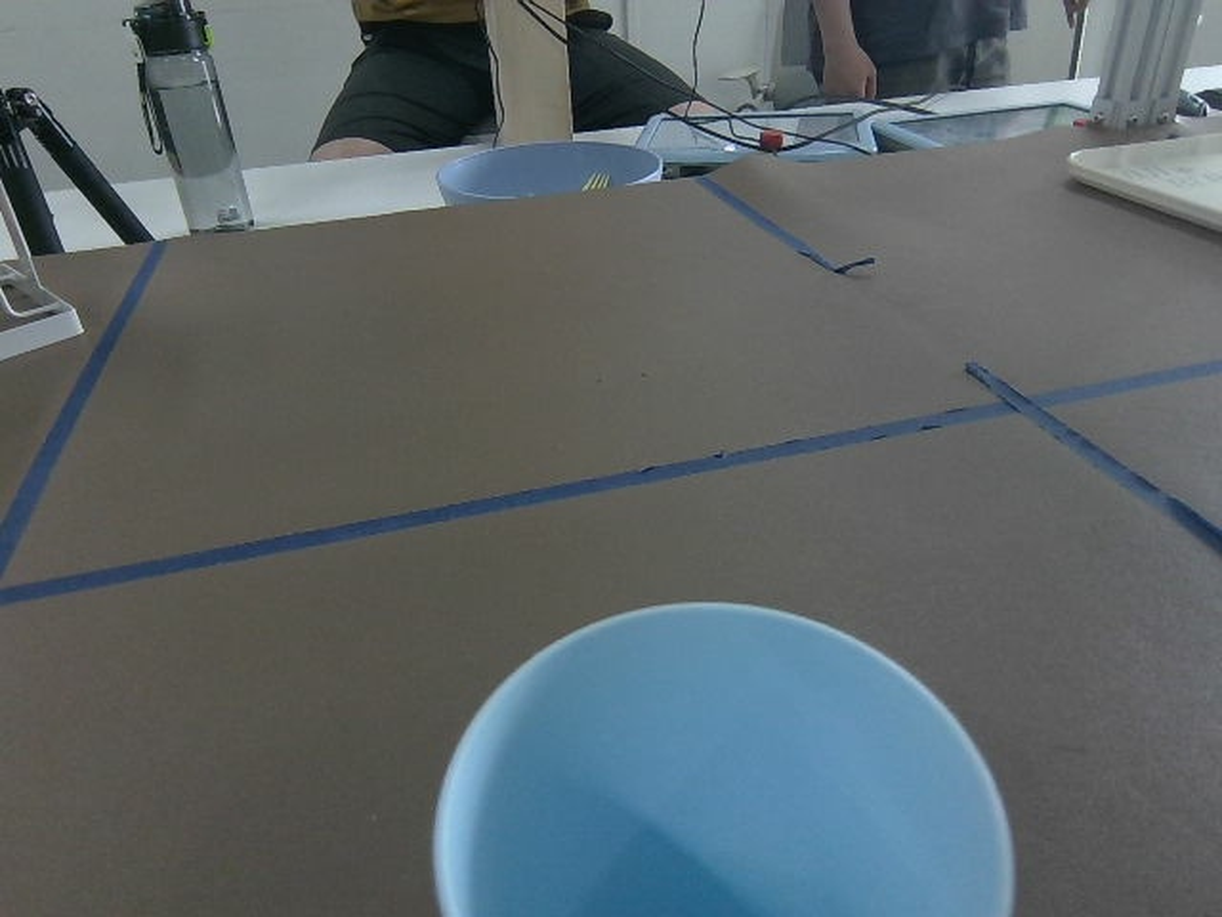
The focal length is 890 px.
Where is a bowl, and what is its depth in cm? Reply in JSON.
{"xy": [707, 759], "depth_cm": 16.0}
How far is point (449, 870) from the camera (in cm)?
13.3
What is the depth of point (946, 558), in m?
0.293
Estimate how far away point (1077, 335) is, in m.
0.431
